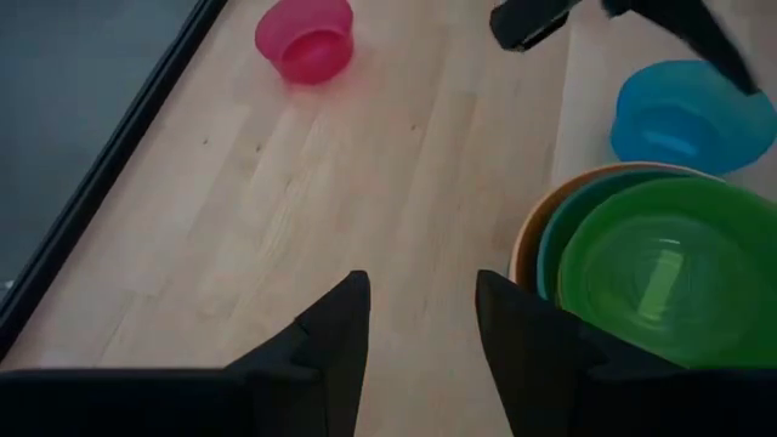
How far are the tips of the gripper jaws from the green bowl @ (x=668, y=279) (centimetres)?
21.2
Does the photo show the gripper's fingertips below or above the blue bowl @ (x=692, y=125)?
below
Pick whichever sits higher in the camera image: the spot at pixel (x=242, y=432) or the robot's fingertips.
the robot's fingertips
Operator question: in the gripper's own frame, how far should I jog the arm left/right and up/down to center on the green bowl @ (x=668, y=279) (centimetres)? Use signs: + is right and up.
16.3, -6.1
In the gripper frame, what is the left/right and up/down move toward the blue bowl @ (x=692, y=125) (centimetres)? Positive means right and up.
27.5, 1.6
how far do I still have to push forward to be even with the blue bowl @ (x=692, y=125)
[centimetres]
28.3
